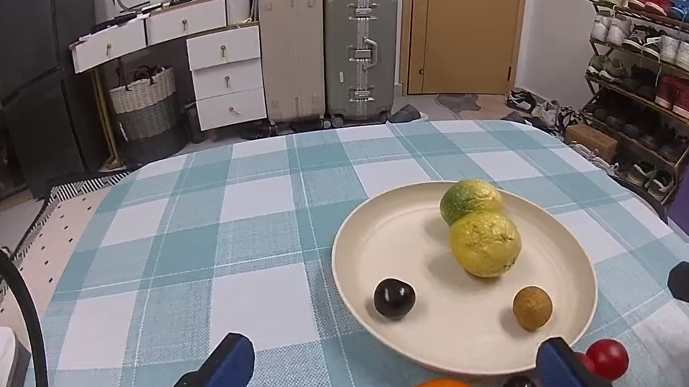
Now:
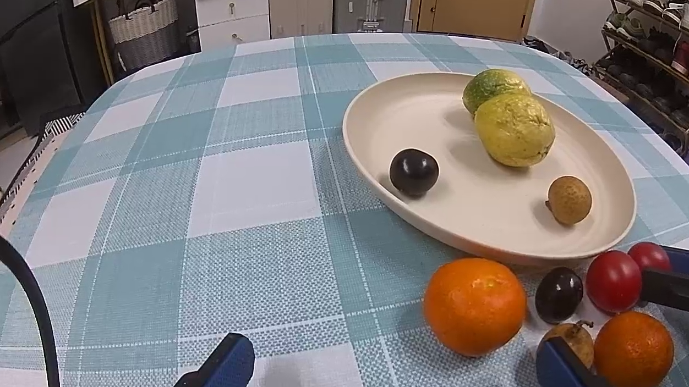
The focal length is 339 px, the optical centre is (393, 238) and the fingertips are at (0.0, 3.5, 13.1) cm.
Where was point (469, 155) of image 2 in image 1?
[445, 270]
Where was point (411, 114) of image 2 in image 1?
[394, 228]
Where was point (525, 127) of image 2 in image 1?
[490, 247]
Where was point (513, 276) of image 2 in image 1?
out of view
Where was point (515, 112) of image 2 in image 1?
[482, 234]
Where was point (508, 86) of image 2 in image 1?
[479, 199]
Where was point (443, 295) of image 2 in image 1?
out of view
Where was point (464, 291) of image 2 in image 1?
out of view
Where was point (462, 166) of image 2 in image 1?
[438, 283]
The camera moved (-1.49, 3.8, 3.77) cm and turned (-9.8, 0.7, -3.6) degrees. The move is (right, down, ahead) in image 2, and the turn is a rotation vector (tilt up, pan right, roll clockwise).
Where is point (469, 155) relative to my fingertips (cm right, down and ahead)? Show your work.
Same point in image 1: (445, 270)
Lens distortion: small
Corrected for the turn = (445, 270) rotated by (9.8, -0.7, 3.6) degrees = (440, 215)
Disparity in y = 215 − 155 = 60 px
Pixels from centre = 215 − 238 = -23 px
Depth = (focal length × move down − pixels from centre × move ahead) / disparity = (339 × 3.8 − (-23) × 3.77) / 60 = (1288.2 − (-86.71)) / 60 = 1374.91 / 60 = 22.9 cm
Right of the camera ≈ 5.4 cm
Down from the camera ≈ -5.8 cm
From the fingertips = (right, down, depth) − fingertips = (5.4, -5.8, 22.9) − (0.0, 3.5, 13.1) = (5.4, -9.3, 9.8) cm
Is that point where the fingertips would close? no
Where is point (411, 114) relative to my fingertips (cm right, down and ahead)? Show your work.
Same point in image 1: (394, 228)
Lens distortion: too large to triangulate
Depth by eye ≈ 24.4 cm
Right of the camera ≈ 1.3 cm
Down from the camera ≈ -9.4 cm
From the fingertips = (right, down, depth) − fingertips = (1.3, -9.4, 24.4) − (0.0, 3.5, 13.1) = (1.3, -12.9, 11.3) cm
Is that point where the fingertips would close? no
